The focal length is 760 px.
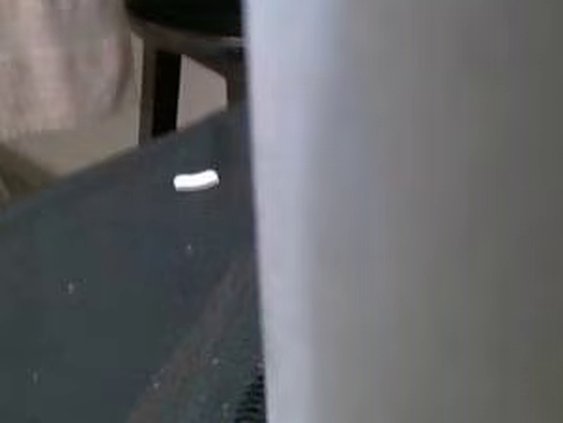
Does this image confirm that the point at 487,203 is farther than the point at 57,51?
No

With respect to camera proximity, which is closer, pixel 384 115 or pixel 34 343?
pixel 384 115

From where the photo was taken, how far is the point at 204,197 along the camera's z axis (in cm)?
37.2

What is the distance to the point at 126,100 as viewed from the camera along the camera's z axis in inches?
35.05

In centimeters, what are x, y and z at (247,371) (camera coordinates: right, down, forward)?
(-0.3, 1.4, 7.0)

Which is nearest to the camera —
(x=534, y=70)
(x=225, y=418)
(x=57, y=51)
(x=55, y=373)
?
(x=534, y=70)

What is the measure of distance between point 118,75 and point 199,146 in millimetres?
495

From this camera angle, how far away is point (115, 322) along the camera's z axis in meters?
0.299

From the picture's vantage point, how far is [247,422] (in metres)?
0.069

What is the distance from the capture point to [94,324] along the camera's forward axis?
298mm

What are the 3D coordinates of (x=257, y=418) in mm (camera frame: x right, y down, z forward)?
(-2, 18, 70)

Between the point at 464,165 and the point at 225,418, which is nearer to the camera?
the point at 464,165

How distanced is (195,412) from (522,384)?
29 millimetres

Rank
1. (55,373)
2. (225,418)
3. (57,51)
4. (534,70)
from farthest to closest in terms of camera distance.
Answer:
1. (57,51)
2. (55,373)
3. (225,418)
4. (534,70)

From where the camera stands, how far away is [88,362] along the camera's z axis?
0.282m

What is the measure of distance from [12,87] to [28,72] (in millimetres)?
22

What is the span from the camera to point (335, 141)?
5.2 cm

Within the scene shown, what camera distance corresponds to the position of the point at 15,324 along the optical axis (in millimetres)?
301

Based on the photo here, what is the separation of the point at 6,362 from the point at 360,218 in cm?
25.7

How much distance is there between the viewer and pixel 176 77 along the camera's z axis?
761 millimetres

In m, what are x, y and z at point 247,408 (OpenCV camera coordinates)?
(-0.003, 0.017, 0.069)

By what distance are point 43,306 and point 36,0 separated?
56.4 cm

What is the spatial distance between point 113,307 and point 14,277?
0.155 feet
